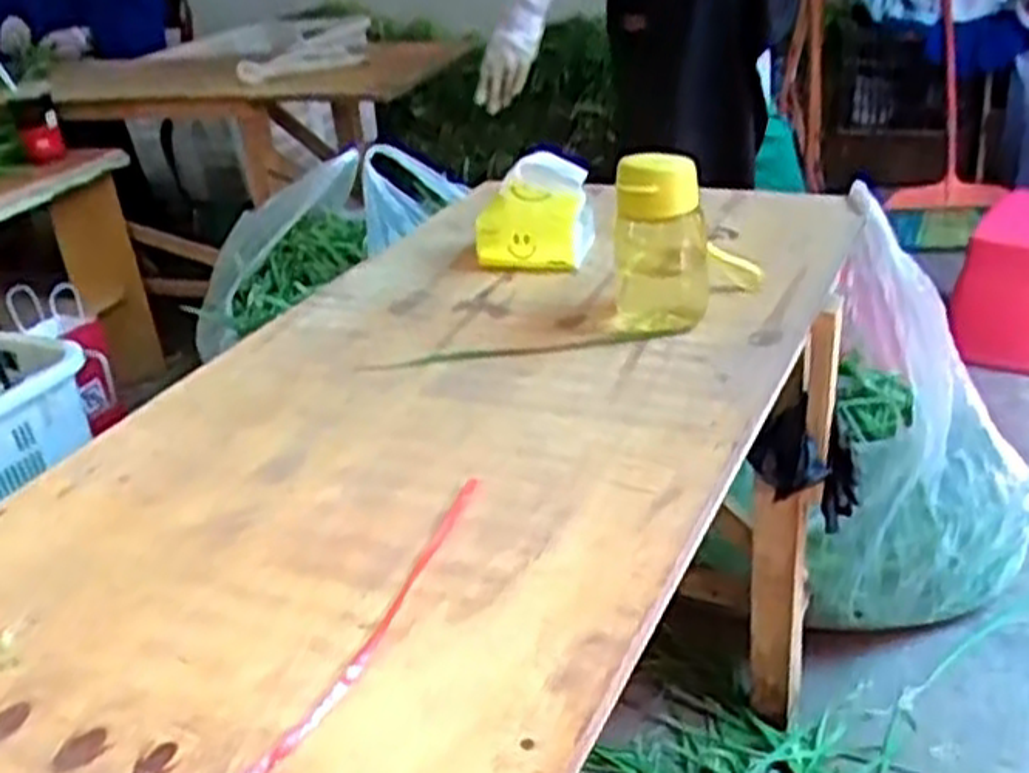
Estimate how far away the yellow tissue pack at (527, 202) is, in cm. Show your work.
Edges: (538, 150), (537, 270)
True size ≈ 11.0 cm
Size in the image = √((538 − 537)² + (270 − 150)²) = 120 px
Focal length ≈ 1040 px
Depth = focal length × true size ÷ size in the image = 1040 × 11.0 ÷ 120 = 95.3 cm
